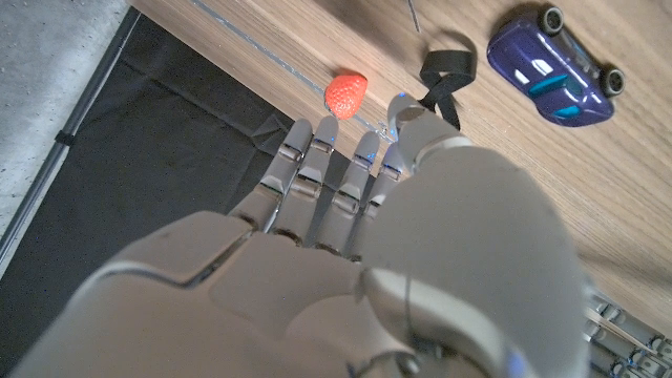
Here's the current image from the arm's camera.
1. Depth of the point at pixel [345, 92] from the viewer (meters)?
around 0.233 metres
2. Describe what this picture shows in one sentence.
A grey robotic hand reaches over a wooden surface holding a red strawberry-like object, a black strap and a dark blue toy car.
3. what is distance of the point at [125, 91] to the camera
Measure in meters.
around 0.542 metres
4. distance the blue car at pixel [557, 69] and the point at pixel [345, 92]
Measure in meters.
around 0.161 metres
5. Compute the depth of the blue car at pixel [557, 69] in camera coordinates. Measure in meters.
around 0.111 metres
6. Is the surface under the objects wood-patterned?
Yes, the surface has a wood grain pattern.
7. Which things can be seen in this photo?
Robotic hand, toy car, red strawberry-like object, black strap, wooden surface, black fabric
